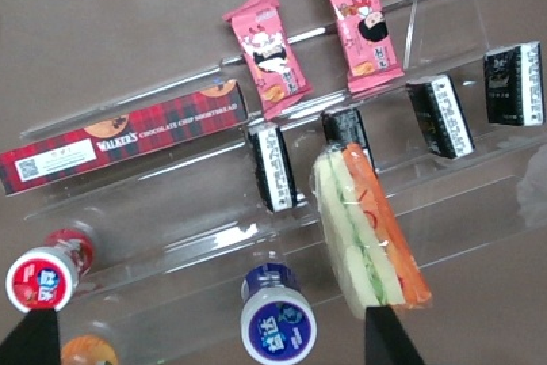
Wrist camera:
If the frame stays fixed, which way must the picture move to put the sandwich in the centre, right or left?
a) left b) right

a)

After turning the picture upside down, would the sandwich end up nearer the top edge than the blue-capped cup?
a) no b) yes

a)

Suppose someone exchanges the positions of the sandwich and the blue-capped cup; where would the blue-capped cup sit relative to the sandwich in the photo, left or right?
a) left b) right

b)

